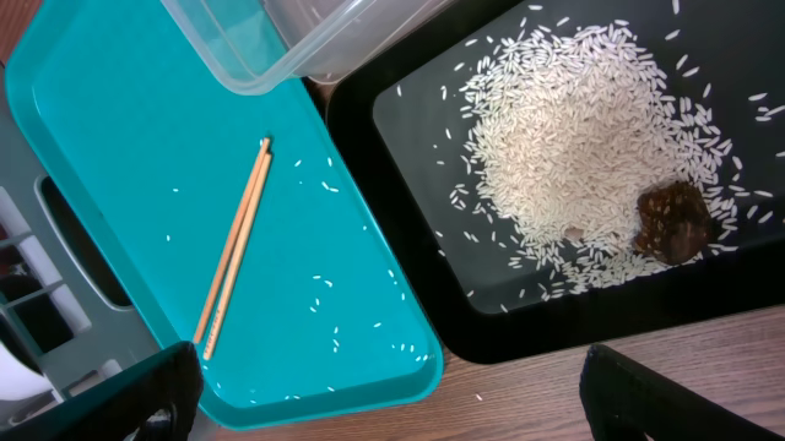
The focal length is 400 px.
Q1. In which lateral direction, left or right, does the black tray at pixel (720, 287) sit relative to the gripper?
A1. Right.

Q2. Determine the lateral and vertical displacement of the end effector required to align it with the teal tray at pixel (137, 129) in the gripper frame.
A2. Approximately 21.8 centimeters to the left and 0.1 centimeters up.

Q3. in gripper frame, up/down to the chopstick at pixel (265, 142)?
A3. Around 0.1 centimeters up, I think.

Q4. What's the forward offset of the chopstick at pixel (265, 142) from the fingertips along the tool axis?
A4. Still 21.6 centimeters.

Q5. You're trying to reach the chopstick at pixel (265, 142). Move left or right?
A5. Left.

Q6. how far ahead along the gripper direction is the teal tray at pixel (137, 129)
A6. Estimated 26.7 centimeters.

